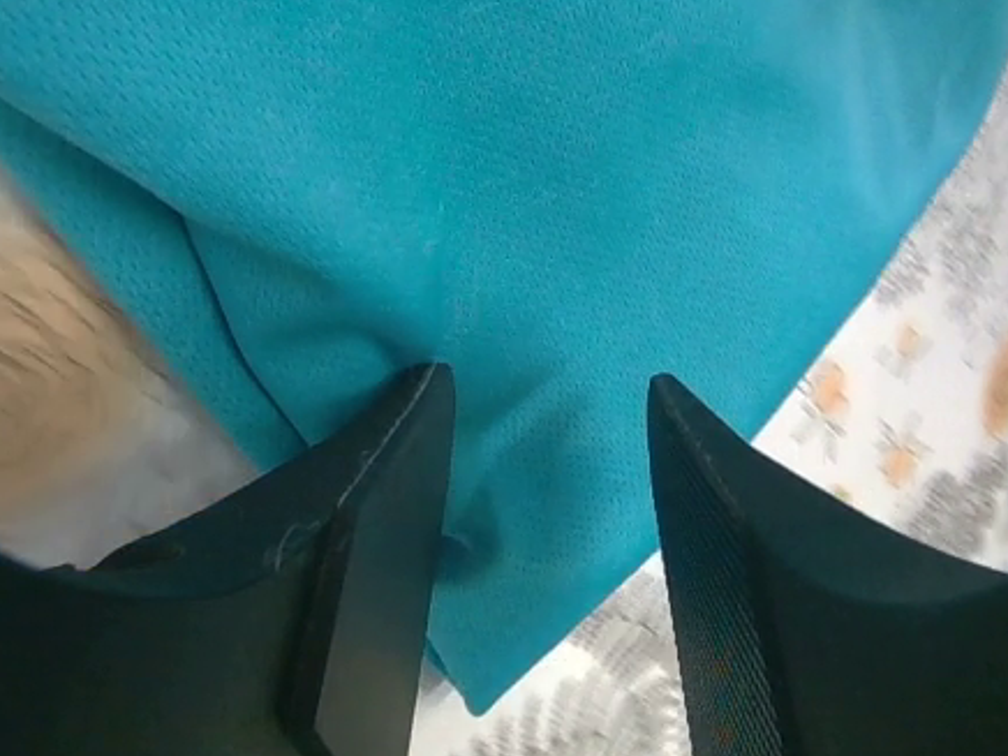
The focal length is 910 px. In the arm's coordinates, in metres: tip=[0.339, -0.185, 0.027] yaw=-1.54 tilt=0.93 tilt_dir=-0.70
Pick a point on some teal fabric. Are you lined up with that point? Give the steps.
Teal fabric: pixel (398, 40)
Going straight down, the gripper lands at: (509, 376)
Offset right in the image ≈ -0.020 m
Offset up in the image ≈ 0.055 m
Image right, in the arm's axes = (cos(yaw), sin(yaw)) = (cos(-1.54), sin(-1.54)) = (0.031, -1.000)
Image up, in the arm's axes = (-sin(yaw), cos(yaw)) = (1.000, 0.031)
Move = offset right * image right + offset up * image up = -0.020 * (0.031, -1.000) + 0.055 * (1.000, 0.031) = (0.054, 0.022) m
New position = tip + move = (0.339, -0.185) + (0.054, 0.022) = (0.393, -0.163) m
Distance to move = sqrt(0.054^2 + 0.022^2) = 0.058 m
Lined up (within 0.02 m)? 0.058 >= 0.02, so no
